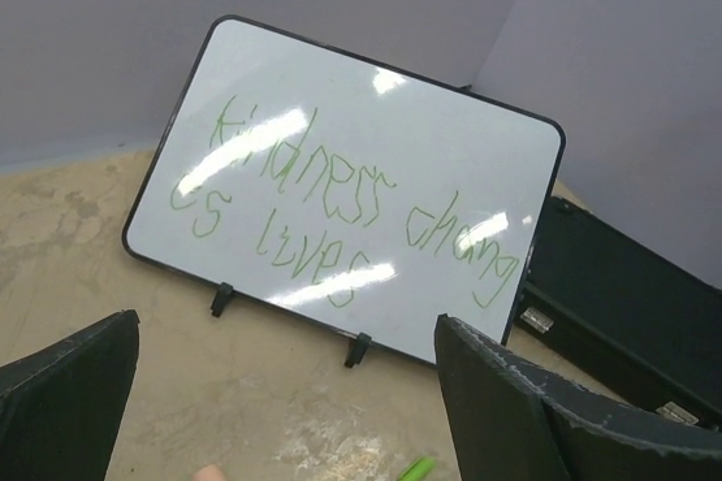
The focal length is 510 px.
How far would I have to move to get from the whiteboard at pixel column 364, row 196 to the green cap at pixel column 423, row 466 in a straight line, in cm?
~27.1 centimetres
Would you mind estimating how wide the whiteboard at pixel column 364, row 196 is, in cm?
Close to 28.7 centimetres.
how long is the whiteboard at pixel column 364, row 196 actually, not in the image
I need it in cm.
It's about 40.9 centimetres long.
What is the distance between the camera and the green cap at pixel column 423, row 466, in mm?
Maybe 473 millimetres.
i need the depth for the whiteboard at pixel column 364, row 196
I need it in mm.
Maybe 541 millimetres.
